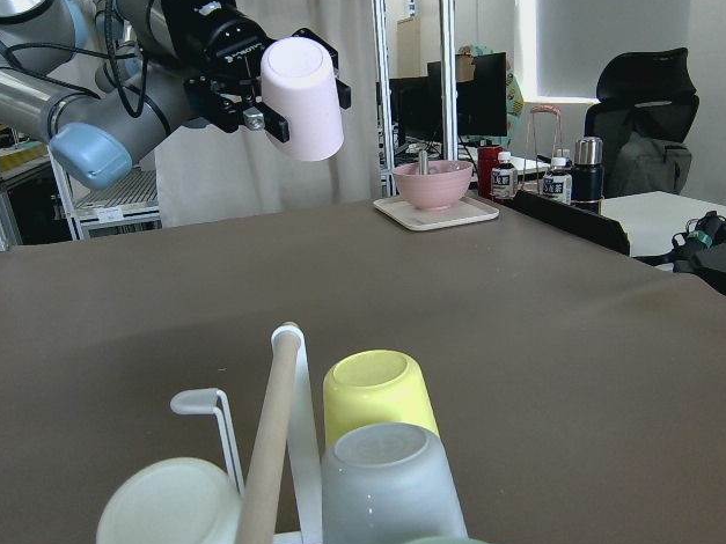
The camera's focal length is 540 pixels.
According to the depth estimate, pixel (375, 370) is 317 millimeters from the camera.
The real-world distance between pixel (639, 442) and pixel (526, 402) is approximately 106 millimeters.
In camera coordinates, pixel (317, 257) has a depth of 1035 millimeters.
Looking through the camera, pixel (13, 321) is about 864 millimeters away.
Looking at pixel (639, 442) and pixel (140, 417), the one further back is pixel (140, 417).
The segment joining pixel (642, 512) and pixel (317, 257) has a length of 734 millimeters.
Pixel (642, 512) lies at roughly 395 millimeters from the camera.
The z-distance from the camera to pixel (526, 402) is 536 millimeters.
